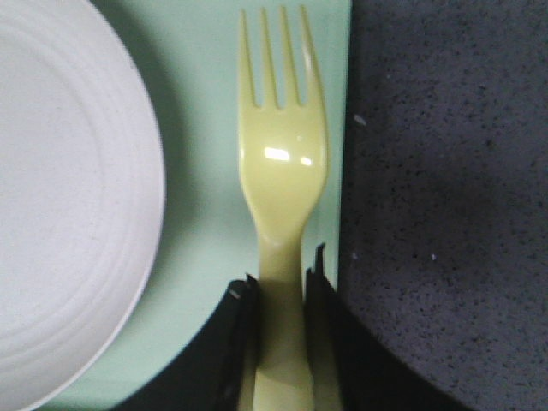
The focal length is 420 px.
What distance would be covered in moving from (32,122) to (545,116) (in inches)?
10.06

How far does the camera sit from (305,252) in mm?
214

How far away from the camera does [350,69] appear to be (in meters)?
0.213

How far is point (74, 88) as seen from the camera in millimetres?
211

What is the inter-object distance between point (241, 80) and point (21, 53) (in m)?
0.153

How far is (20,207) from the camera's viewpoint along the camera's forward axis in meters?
0.215

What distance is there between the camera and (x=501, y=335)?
0.217 meters

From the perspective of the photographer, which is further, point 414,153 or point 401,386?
point 414,153

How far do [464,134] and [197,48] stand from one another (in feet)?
0.460

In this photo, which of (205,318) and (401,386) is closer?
(401,386)

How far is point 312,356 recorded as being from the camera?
101mm

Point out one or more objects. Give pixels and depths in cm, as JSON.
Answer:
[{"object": "fork", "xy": [282, 163], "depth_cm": 11.5}]

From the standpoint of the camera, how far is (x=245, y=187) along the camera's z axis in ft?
0.383

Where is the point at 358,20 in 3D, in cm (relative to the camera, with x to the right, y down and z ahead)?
(4.3, -8.7, 21.2)

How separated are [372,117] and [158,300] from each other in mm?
143

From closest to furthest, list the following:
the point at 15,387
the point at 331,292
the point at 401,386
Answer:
the point at 401,386, the point at 331,292, the point at 15,387

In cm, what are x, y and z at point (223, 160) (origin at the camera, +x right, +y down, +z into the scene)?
(-2.4, -1.8, 21.4)

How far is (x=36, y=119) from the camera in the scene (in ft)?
0.698
